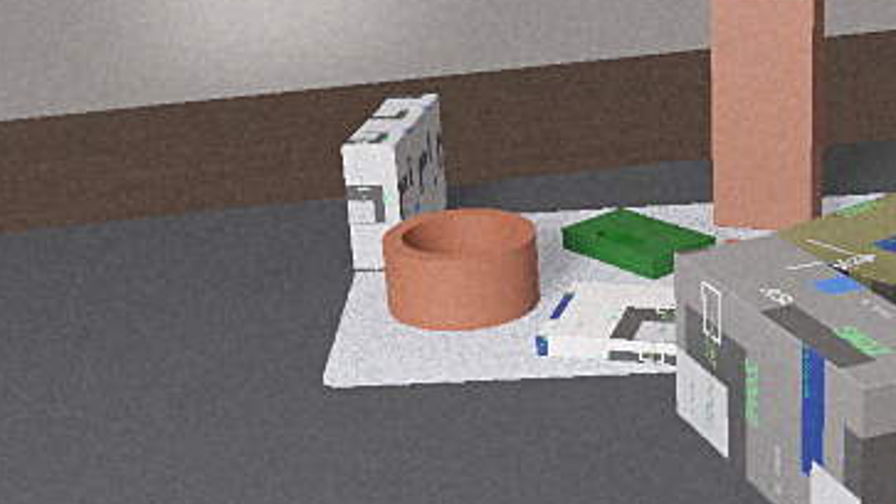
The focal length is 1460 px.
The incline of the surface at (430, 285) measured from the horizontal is 90°.
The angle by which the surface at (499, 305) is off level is 90°.
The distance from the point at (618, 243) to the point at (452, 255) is 14.7 cm.
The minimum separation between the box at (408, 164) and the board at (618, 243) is 10.5 cm.
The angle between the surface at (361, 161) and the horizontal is 90°.
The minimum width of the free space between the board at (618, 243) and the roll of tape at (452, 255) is 6.0 cm.
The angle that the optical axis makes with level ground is 20°.
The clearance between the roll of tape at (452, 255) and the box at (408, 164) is 2.4 cm.
